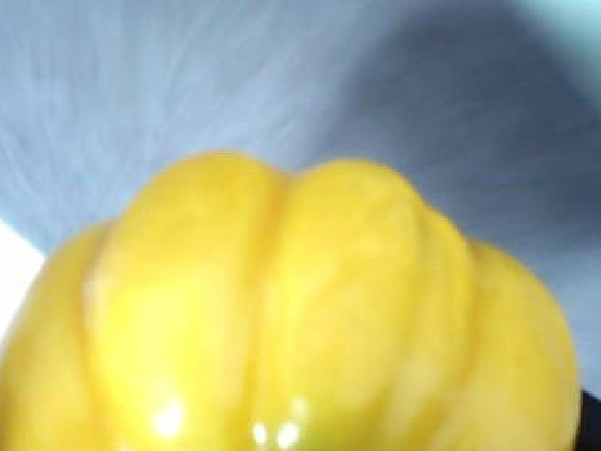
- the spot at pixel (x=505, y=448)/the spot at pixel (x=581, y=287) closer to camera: spot at pixel (x=505, y=448)
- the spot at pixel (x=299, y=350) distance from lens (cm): 7.2
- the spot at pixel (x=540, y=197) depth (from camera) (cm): 18.3
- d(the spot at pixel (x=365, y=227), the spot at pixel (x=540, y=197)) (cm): 11.5
